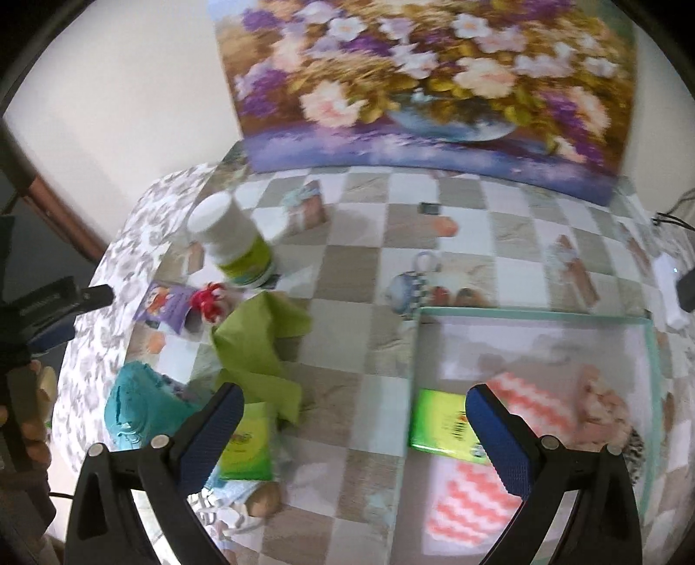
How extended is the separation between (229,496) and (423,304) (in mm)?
253

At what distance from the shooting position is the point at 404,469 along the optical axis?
184mm

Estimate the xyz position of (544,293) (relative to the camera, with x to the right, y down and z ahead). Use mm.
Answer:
(201, -13, 227)

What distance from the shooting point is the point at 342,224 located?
306mm

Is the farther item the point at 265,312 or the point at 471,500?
the point at 265,312

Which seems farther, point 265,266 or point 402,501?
point 265,266

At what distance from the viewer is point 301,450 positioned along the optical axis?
0.21 m

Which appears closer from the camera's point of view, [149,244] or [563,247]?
[563,247]

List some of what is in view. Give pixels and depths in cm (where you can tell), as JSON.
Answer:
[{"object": "purple card", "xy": [167, 304], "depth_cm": 27.1}, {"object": "green packet", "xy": [246, 443], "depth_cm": 17.3}, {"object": "tray", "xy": [534, 313], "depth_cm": 19.4}, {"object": "checkered tablecloth", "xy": [361, 278], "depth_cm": 27.0}, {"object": "white jar", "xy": [230, 244], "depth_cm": 22.1}, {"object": "pink zigzag cloth", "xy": [521, 413]}]

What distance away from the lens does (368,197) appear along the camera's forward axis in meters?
0.32

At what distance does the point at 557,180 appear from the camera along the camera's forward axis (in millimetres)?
271

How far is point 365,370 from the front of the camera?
230 millimetres

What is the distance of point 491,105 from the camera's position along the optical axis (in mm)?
230

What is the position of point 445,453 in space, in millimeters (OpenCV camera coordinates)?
(66, 105, 160)

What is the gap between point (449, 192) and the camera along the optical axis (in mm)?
303

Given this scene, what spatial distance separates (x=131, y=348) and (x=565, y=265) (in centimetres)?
55.0

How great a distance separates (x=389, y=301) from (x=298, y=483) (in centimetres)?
18.9

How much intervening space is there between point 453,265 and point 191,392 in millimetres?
303
